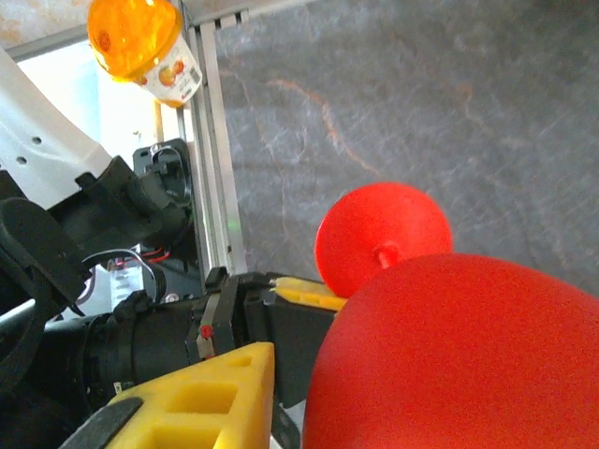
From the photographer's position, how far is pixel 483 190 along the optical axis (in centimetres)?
36.7

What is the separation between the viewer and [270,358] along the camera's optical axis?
0.08m

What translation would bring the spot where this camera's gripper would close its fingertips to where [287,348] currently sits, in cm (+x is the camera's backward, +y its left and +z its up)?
(-8.4, 0.8, -2.7)

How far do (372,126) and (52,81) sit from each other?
1.464ft

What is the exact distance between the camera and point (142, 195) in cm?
29.6

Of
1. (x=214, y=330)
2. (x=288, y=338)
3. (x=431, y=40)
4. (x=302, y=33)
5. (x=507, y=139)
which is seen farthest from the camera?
(x=302, y=33)

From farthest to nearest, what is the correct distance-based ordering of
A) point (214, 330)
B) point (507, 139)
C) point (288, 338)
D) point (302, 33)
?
point (302, 33), point (507, 139), point (288, 338), point (214, 330)

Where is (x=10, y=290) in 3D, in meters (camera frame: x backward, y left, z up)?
(-0.156, 0.126, -0.030)

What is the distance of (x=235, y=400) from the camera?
6.4 centimetres

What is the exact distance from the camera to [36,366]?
17.0 cm

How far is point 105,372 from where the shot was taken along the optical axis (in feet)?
0.56

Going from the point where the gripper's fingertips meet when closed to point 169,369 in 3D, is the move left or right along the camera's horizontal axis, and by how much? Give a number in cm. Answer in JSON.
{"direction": "left", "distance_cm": 6.4}

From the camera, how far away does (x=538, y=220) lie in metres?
0.35

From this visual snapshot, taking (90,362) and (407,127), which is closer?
(90,362)

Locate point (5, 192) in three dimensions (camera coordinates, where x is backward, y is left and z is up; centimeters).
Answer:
(-17.6, 14.5, 1.4)

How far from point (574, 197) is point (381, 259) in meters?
0.28

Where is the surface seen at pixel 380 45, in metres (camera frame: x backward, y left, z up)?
(-0.421, -0.089, 0.204)

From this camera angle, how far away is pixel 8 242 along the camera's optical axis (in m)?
0.15

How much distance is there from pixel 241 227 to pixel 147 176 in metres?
0.12

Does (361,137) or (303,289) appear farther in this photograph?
(361,137)

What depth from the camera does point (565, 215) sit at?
0.35m

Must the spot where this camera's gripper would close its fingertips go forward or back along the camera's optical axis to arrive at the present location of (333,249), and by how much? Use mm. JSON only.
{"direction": "forward", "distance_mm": 97}

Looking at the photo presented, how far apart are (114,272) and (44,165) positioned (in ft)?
0.66

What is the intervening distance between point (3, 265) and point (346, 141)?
0.33 metres

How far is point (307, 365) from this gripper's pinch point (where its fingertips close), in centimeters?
9.5

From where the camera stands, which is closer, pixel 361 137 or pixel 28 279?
pixel 28 279

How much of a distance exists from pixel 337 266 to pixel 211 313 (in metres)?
0.07
